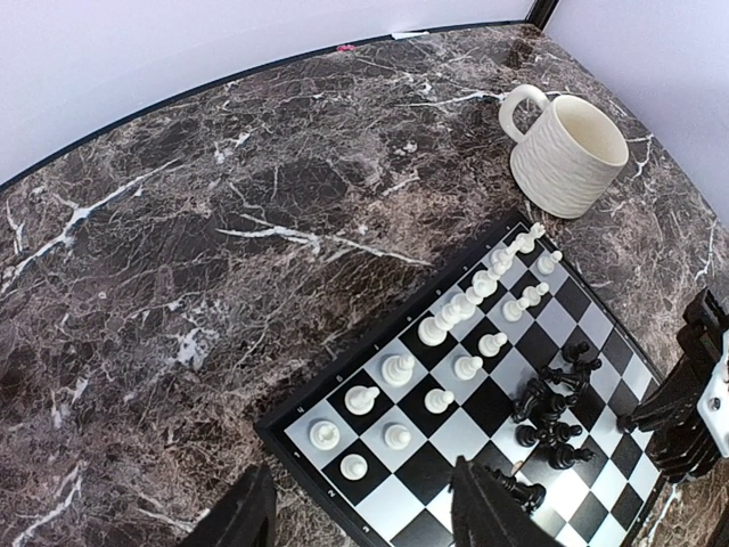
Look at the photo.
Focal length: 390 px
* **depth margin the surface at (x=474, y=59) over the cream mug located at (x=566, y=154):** 16 cm.
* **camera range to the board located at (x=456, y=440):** 23 cm.
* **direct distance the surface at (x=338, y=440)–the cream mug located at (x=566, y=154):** 29 cm.
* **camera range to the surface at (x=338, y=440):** 23 cm.
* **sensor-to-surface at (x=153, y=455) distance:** 22 cm.
